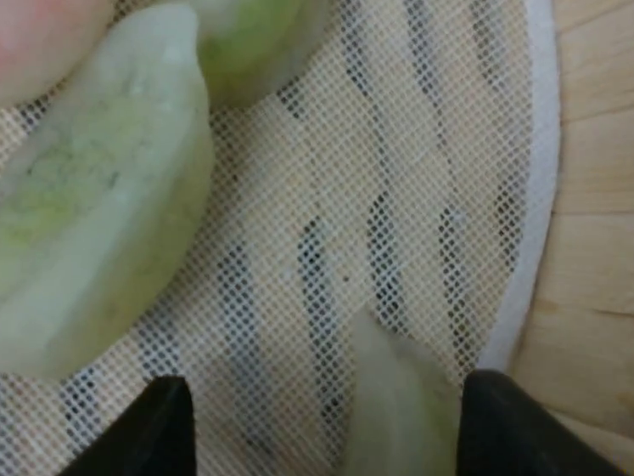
Q: Report the depth difference of the pale green dumpling at pixel column 401, row 431 with respect to the larger green dumpling at pixel column 83, row 218. Answer in millimetres. Reply in plain English.
A: The pale green dumpling at pixel column 401, row 431 is farther from the camera than the larger green dumpling at pixel column 83, row 218 by 26 mm.
Q: Report the depth difference of point column 513, row 313 with respect to point column 146, row 376. Answer in millimetres. Reply in plain English.
A: Point column 513, row 313 is farther from the camera than point column 146, row 376 by 22 mm.
Q: Not the pixel distance, the real one: how far is the pale green dumpling at pixel column 401, row 431 from the larger green dumpling at pixel column 83, row 218, in millimetres? Reply in plain English.
A: The Euclidean distance from the pale green dumpling at pixel column 401, row 431 to the larger green dumpling at pixel column 83, row 218 measures 66 mm.
Q: From where this photo was taken, how far away is point column 166, row 465, in millimetres? Reply in plain English.
A: The camera depth at point column 166, row 465 is 94 mm.
Q: What's the camera depth reading for point column 148, row 291, in millimetres? Reply in plain English.
A: Point column 148, row 291 is at a depth of 119 mm.
